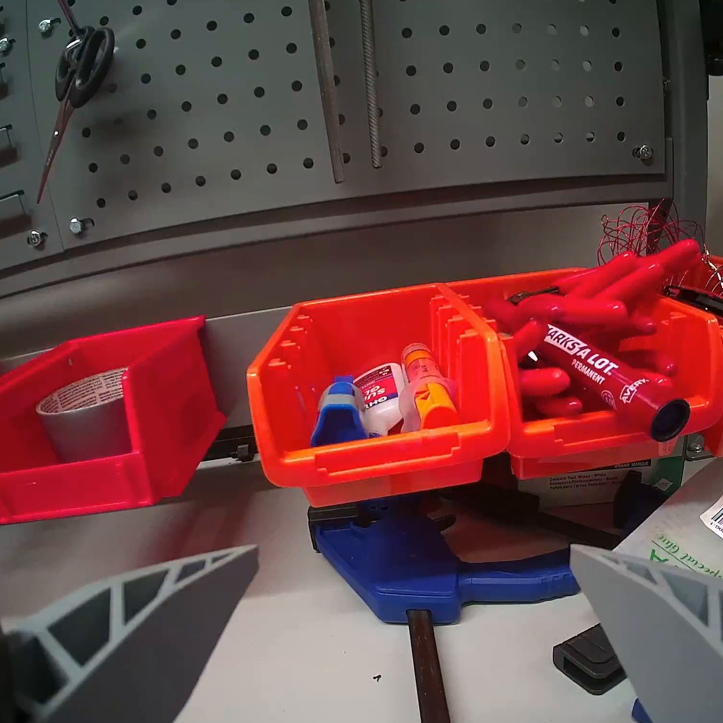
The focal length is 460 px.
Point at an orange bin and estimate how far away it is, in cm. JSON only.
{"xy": [288, 387], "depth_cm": 20.6}
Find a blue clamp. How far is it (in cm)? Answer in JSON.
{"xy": [385, 548], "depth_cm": 28.1}
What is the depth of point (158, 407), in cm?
23.3
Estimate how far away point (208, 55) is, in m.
0.27
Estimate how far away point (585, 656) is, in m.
0.20
